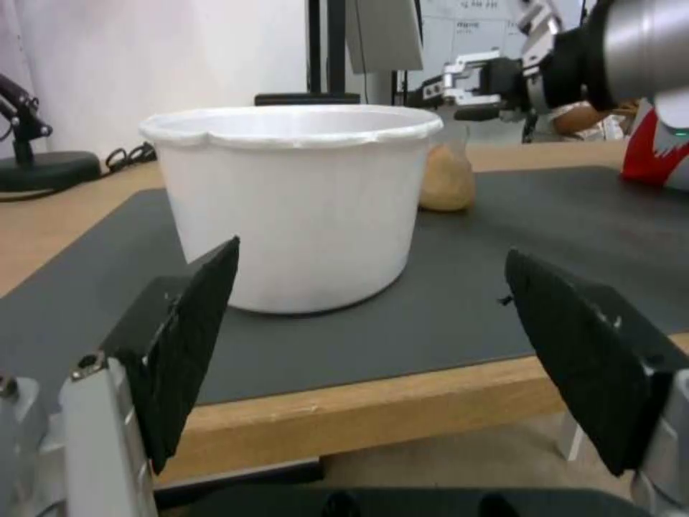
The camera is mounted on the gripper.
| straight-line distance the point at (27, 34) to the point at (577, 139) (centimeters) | 225.0 |
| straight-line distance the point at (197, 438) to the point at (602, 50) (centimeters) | 37.1 |
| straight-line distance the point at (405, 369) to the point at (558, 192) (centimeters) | 42.4 |
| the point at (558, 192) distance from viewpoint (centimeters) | 50.7 |
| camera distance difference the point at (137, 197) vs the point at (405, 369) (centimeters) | 27.1 |
